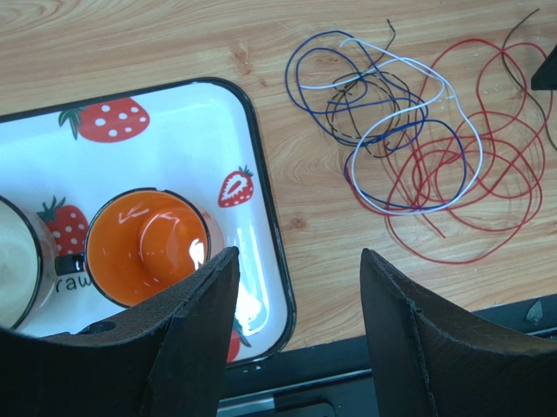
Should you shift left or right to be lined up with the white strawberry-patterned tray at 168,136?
Confirmed: left.
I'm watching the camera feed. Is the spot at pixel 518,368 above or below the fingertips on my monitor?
In the photo, the spot at pixel 518,368 is below the fingertips.
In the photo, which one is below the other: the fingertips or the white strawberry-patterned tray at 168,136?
In the photo, the fingertips are below the white strawberry-patterned tray at 168,136.
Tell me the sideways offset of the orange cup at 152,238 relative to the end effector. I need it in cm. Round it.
14 centimetres left or so.
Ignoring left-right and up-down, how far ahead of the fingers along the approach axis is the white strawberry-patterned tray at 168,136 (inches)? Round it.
8 inches.
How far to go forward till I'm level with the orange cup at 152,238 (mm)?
It's 118 millimetres.
